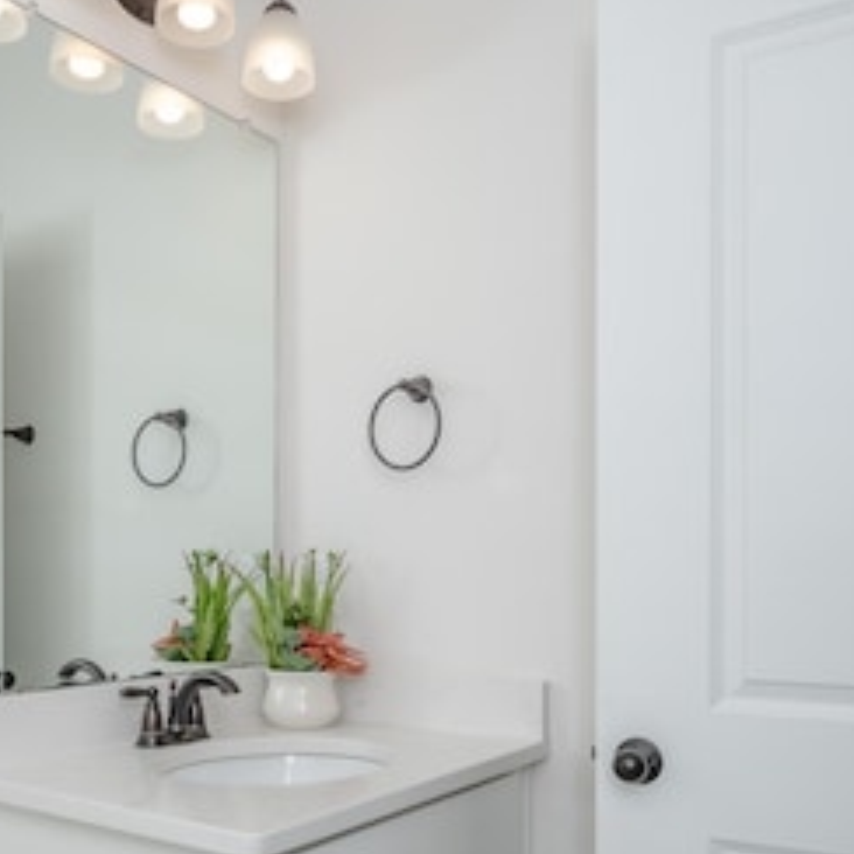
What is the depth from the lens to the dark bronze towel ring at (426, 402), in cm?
189.8
